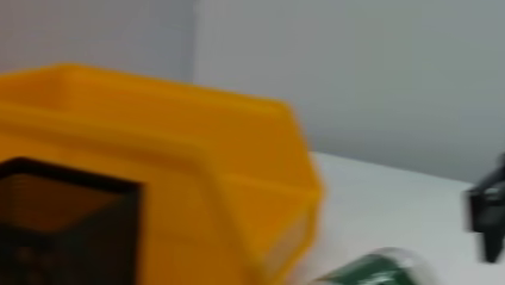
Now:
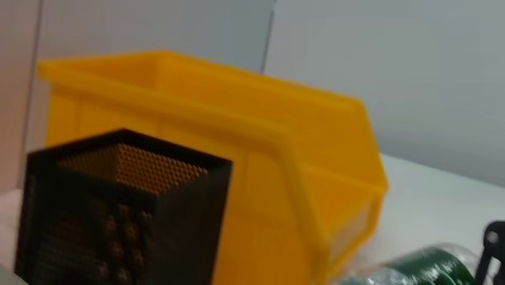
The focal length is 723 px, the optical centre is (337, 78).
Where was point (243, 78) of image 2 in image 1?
[160, 89]
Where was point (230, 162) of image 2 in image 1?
[144, 185]
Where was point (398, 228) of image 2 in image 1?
[339, 232]
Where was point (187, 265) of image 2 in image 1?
out of view
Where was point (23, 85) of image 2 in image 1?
out of view
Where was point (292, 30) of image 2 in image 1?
[214, 34]
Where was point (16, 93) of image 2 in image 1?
out of view
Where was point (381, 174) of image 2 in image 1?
[314, 179]
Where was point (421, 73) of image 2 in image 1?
[351, 68]
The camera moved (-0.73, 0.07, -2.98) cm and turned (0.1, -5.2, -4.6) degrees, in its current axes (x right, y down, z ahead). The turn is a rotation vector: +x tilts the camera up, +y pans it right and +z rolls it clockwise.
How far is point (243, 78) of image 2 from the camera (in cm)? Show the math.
In image 1: (160, 89)
Lens distortion: small
Corrected for the turn = (160, 89) rotated by (-0.1, 5.2, 4.6) degrees = (228, 79)
Disparity in x = 228 − 243 = -15 px
Pixels from centre = 228 − 337 = -109 px
Depth = (focal length × move right − pixels from centre × move ahead) ÷ disparity = (723 × (-0.73) − (-109) × (-2.98)) ÷ (-15) = (-527.79 − 324.82) ÷ (-15) = -852.61 ÷ (-15) = 56.8 cm
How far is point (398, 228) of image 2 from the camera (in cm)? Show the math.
In image 1: (339, 232)
Lens distortion: small
Corrected for the turn = (339, 232) rotated by (-0.1, 5.2, 4.6) degrees = (392, 236)
Disparity in y = 236 − 228 = 8 px, too small to triangulate
Estimated depth ≈ 64.4 cm
